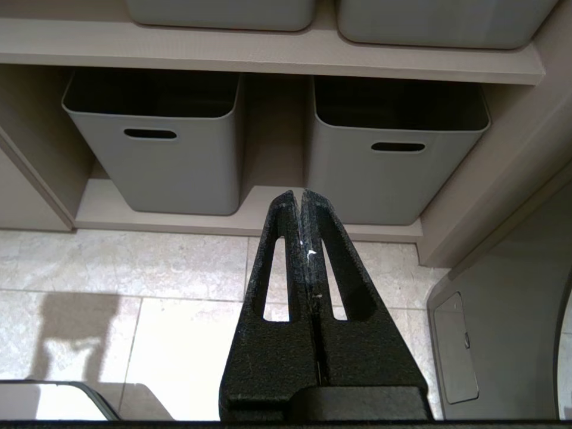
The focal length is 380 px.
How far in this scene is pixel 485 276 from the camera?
0.568m

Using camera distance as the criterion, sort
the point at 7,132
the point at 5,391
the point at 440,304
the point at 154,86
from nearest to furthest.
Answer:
the point at 5,391 → the point at 7,132 → the point at 440,304 → the point at 154,86

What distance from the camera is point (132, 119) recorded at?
54.1 cm

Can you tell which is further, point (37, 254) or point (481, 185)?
point (37, 254)

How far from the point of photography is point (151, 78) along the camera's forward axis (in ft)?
2.708

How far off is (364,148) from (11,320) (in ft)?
2.344

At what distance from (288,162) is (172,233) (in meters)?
0.299

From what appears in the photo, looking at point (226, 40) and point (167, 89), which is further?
point (167, 89)

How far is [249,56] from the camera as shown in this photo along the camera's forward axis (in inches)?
17.79

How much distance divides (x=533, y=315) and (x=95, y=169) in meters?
0.828

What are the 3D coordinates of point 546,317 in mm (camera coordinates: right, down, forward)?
(286, 114, 436)

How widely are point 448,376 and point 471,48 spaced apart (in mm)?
512

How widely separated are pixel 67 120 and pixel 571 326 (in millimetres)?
827

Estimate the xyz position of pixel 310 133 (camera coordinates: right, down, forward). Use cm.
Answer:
(3.9, -13.5, 64.7)

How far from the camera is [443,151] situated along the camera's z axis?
58.1 centimetres

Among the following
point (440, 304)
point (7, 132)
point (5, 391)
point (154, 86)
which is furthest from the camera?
point (154, 86)

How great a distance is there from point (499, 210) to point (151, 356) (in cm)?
63.1

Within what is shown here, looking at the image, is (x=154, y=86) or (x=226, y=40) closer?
(x=226, y=40)

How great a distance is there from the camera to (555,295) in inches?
16.68

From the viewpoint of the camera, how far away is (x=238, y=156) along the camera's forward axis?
2.206ft

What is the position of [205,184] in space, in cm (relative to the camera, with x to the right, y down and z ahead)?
(-14.4, -5.4, 68.7)

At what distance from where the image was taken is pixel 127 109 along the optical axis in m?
0.728

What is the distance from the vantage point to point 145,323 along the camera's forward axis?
72.0cm
